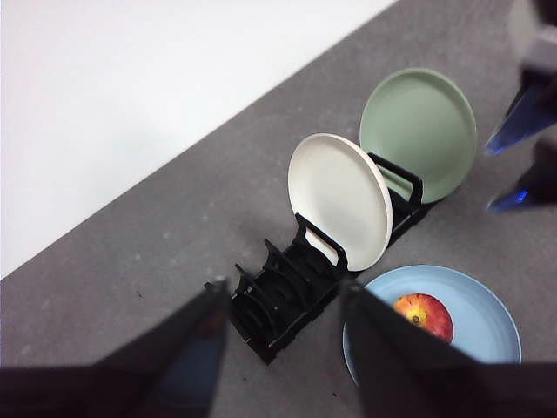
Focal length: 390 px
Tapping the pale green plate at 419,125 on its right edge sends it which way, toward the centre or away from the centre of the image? Toward the centre
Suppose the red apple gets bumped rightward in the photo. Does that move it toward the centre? No
